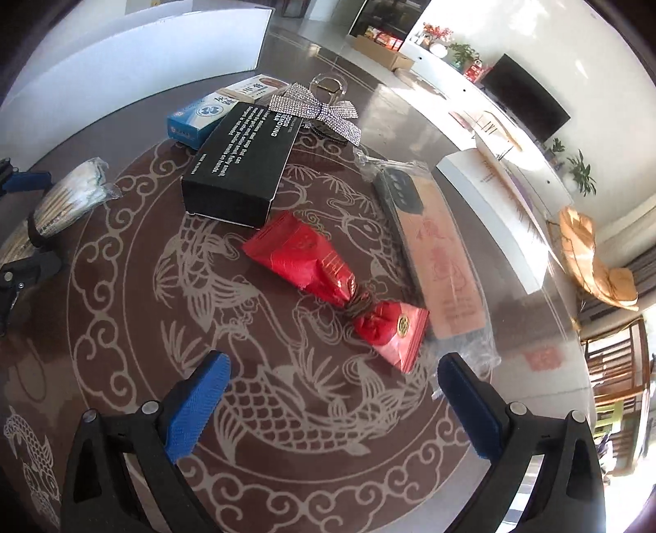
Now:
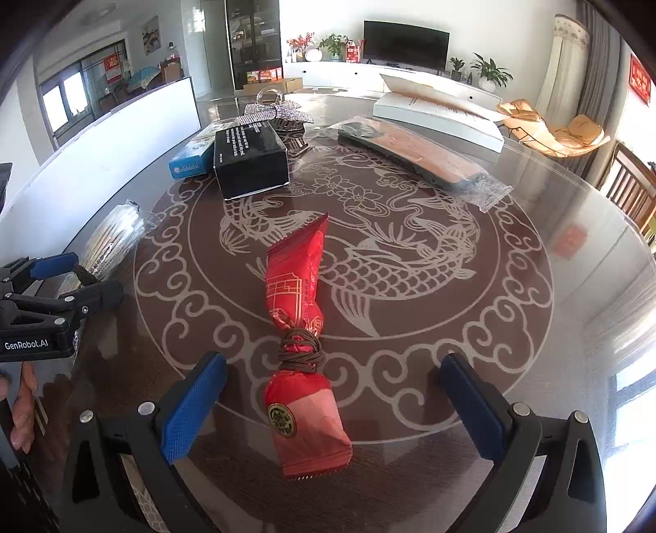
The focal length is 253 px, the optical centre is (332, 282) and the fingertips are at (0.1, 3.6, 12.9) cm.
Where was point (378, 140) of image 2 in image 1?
[409, 218]
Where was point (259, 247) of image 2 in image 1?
[181, 309]
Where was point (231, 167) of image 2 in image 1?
[198, 186]
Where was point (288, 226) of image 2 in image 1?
[224, 298]
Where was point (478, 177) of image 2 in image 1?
[471, 335]
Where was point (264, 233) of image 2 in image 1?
[195, 292]
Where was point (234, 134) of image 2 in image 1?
[248, 122]
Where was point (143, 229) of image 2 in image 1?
[102, 197]
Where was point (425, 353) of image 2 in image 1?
[264, 494]
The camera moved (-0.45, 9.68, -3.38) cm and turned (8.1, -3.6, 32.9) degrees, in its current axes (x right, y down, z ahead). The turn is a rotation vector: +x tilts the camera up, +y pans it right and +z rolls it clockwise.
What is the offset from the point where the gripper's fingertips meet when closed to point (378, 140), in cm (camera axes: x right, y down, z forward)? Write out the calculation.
Match in image 1: (409, 218)
Lens distortion: too large to triangulate
Depth ≈ 23.5 cm
Right of the camera ≈ 4.9 cm
Down from the camera ≈ -15.1 cm
From the fingertips = (right, down, depth) − fingertips = (4.9, -15.1, 23.5) − (0.1, 3.6, 12.9) = (4.8, -18.7, 10.6) cm
Between the fingers? no
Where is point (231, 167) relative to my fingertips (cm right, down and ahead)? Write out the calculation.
Match in image 1: (198, 186)
Lens distortion: too large to triangulate
Depth ≈ 16.5 cm
Right of the camera ≈ -7.5 cm
Down from the camera ≈ -8.6 cm
From the fingertips = (right, down, depth) − fingertips = (-7.5, -8.6, 16.5) − (0.1, 3.6, 12.9) = (-7.6, -12.2, 3.6) cm
Between the fingers? no
